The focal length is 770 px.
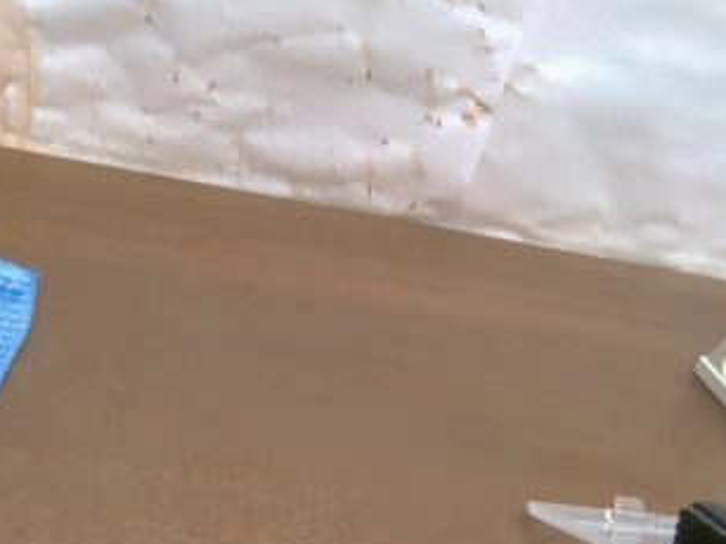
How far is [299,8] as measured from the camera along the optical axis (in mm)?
565

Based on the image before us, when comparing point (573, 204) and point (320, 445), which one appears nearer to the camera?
point (320, 445)

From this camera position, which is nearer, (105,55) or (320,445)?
(320,445)

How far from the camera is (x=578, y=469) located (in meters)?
0.432

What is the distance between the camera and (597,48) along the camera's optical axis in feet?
2.075

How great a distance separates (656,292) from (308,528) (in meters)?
0.457

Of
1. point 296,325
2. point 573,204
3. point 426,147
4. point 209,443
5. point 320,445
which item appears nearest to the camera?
point 209,443

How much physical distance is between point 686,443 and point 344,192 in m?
0.312

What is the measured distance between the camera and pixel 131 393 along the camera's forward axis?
1.207 ft

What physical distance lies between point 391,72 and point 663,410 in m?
0.310

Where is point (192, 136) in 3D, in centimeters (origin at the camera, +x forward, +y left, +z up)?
(59.2, 13.4, 10.7)

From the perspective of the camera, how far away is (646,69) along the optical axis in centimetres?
65.2

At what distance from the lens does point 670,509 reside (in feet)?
1.398

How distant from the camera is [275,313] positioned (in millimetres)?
472

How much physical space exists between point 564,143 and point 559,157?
1.3cm

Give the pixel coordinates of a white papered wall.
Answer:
(320, 5)

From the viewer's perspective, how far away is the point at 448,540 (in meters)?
0.353

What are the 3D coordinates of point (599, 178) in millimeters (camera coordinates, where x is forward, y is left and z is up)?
(689, -202, 81)
